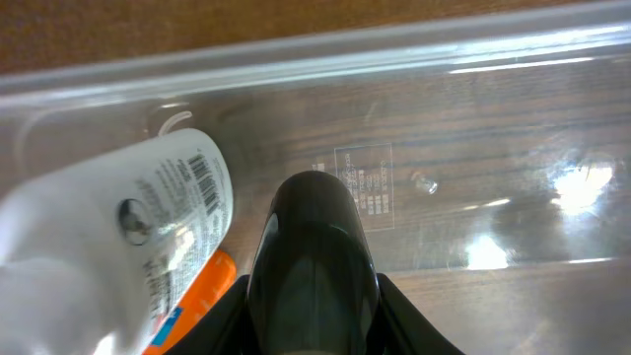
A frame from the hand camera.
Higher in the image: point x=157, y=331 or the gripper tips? the gripper tips
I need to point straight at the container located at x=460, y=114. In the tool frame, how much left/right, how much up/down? 73mm right; 30mm up
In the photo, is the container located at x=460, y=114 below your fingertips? no
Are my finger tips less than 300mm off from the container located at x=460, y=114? yes
